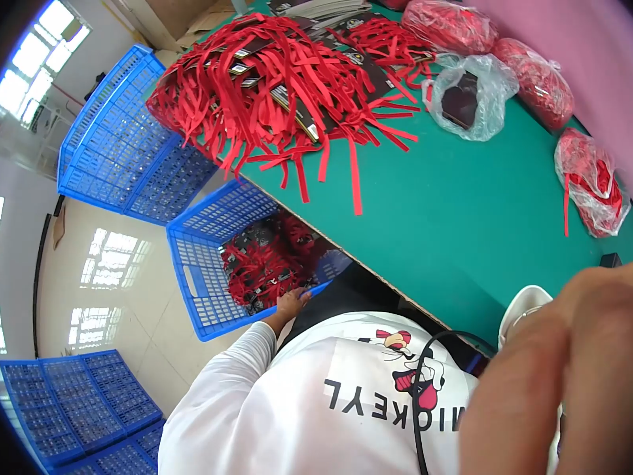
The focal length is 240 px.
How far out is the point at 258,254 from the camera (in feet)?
3.904

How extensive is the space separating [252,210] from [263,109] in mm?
857

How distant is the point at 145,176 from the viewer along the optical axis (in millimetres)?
1235

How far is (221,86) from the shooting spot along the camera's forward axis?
0.358m

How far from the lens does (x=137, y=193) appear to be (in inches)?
49.41

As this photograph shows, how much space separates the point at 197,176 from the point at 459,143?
1665mm

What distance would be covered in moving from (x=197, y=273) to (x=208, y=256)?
0.210 meters

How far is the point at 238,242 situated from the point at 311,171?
3.239ft

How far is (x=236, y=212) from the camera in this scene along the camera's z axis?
1.151 m

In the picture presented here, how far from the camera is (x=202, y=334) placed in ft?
2.760

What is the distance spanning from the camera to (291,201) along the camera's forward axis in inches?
15.17

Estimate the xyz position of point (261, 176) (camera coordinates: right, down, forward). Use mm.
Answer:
(-97, -105, 405)

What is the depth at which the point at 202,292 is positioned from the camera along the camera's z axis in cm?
99.6

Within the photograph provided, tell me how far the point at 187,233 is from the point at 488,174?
1217 millimetres

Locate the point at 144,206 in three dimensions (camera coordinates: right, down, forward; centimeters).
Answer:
(-129.3, -23.1, 146.2)

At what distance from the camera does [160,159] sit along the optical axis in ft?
4.110

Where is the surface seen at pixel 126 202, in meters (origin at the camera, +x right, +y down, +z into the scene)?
(-1.318, -0.234, 1.268)

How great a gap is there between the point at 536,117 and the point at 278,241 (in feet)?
3.520
